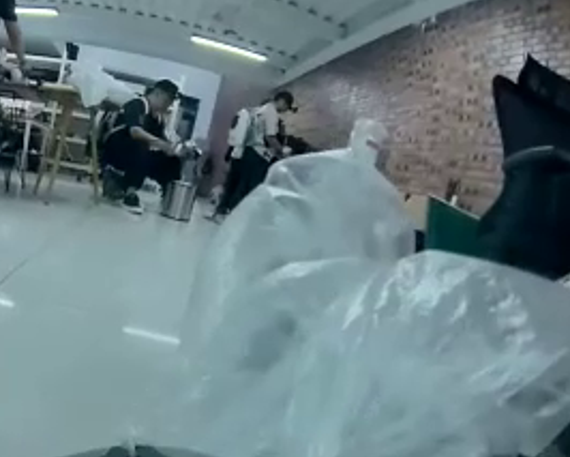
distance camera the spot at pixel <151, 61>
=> 4.96 m.
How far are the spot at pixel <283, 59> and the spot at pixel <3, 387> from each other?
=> 6.08 m.
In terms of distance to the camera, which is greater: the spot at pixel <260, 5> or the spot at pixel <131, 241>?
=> The spot at pixel <260, 5>.
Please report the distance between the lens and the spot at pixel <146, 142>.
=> 2.38 m.
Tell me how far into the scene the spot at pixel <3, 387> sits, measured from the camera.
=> 0.27 m.
